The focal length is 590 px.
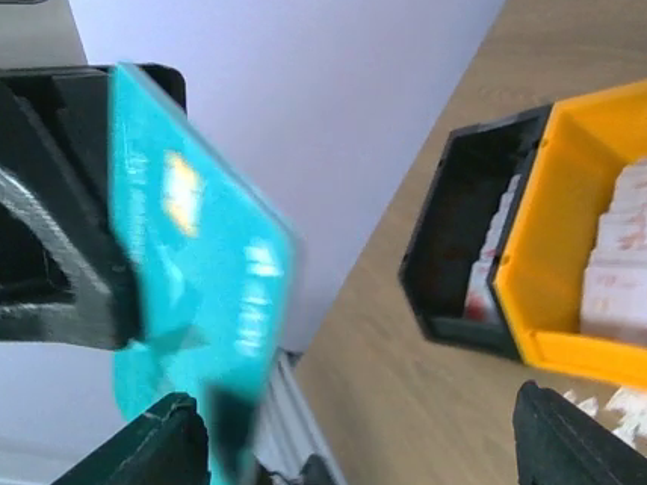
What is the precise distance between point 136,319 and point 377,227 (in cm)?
62.9

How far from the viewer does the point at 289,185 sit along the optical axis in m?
0.74

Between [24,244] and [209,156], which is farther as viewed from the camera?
[24,244]

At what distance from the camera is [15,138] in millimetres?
127

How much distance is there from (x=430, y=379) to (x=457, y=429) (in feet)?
0.20

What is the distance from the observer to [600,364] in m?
0.34

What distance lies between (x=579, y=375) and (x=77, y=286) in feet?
1.07

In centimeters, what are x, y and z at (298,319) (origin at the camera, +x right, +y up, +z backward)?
(-3.2, -10.2, -79.9)

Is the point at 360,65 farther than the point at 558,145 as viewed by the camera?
Yes

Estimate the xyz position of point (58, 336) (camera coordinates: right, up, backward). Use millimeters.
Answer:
(-56, -20, -129)

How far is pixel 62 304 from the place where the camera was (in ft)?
0.41

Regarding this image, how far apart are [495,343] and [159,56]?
472mm

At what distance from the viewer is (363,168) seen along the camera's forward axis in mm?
759

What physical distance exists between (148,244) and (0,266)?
0.07 metres

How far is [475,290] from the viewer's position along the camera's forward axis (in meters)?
0.49

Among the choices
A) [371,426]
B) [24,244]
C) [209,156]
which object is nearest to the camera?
[209,156]

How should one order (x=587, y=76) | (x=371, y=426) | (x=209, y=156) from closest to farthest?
(x=209, y=156), (x=587, y=76), (x=371, y=426)

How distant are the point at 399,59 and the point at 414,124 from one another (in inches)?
3.35

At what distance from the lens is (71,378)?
74.9 cm

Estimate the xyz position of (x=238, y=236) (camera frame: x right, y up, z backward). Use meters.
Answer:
(-0.011, 0.001, -0.080)

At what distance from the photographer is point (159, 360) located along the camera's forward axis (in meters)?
0.11

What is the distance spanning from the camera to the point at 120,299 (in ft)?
0.35

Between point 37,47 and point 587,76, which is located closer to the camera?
point 37,47
